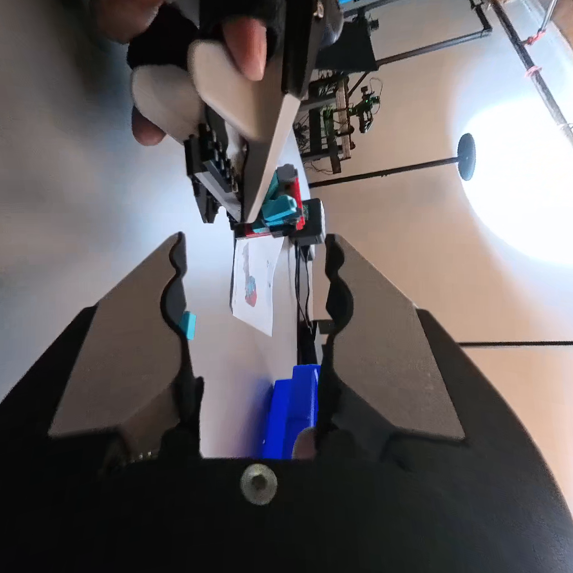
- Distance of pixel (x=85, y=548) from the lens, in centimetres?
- 4.4 cm
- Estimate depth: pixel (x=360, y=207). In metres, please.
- 3.239 m
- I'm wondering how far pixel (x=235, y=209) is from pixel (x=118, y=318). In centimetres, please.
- 9.8 cm
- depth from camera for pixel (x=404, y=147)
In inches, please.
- 132.8 in
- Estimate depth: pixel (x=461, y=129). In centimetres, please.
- 329.5 cm
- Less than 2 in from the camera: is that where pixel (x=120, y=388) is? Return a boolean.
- false
